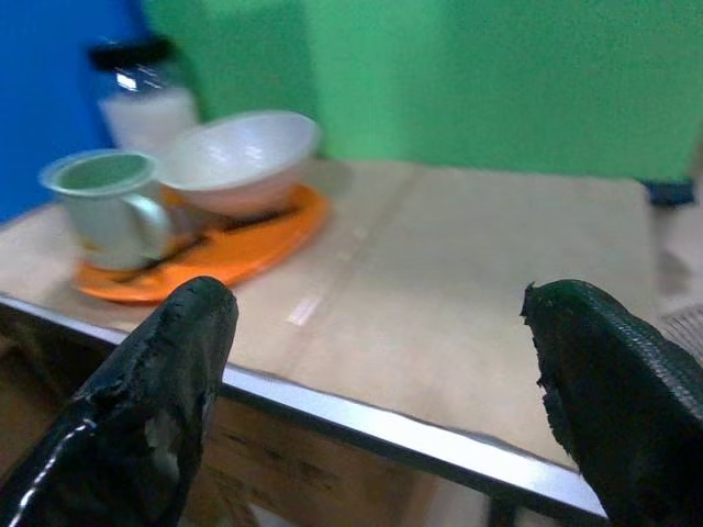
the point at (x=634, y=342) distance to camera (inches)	2.7
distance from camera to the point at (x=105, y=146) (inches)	22.9
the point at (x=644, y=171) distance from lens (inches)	16.8
